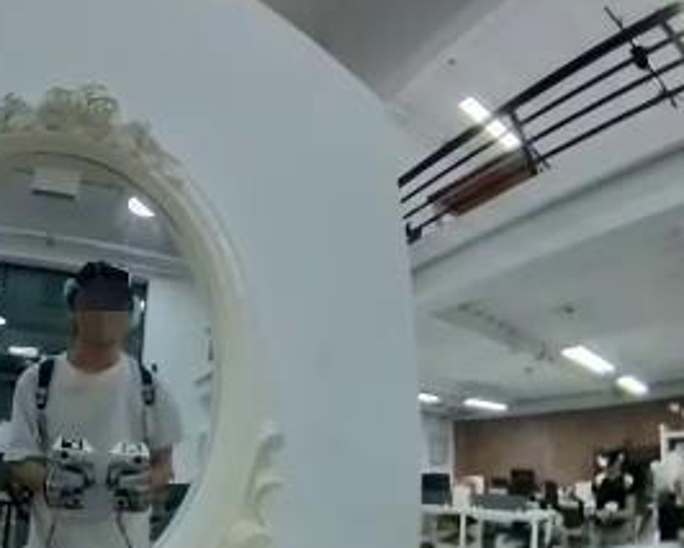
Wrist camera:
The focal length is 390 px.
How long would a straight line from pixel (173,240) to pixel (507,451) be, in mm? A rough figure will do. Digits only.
6308
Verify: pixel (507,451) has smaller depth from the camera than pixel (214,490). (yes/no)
No
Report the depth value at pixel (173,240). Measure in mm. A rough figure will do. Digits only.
507
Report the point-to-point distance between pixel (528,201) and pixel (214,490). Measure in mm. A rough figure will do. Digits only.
2699
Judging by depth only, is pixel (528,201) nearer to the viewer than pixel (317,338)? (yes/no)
No
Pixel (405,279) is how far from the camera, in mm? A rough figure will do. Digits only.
839
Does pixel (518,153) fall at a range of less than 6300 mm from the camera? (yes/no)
Yes
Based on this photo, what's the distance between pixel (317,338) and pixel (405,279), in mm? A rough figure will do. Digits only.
295
